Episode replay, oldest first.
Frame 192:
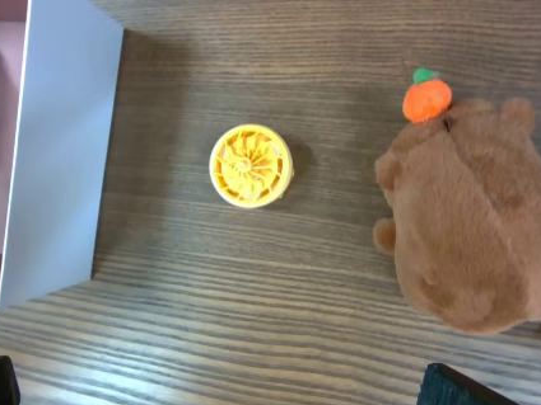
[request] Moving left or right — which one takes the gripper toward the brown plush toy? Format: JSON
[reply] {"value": "right"}
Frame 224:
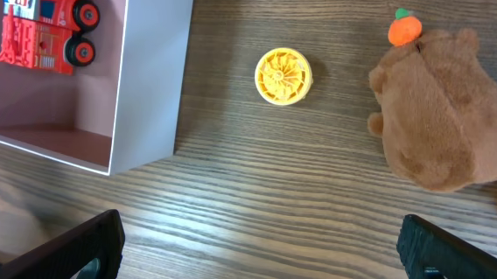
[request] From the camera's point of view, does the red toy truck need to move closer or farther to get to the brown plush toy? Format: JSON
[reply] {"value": "closer"}
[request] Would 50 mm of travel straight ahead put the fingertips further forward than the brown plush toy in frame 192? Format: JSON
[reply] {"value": false}
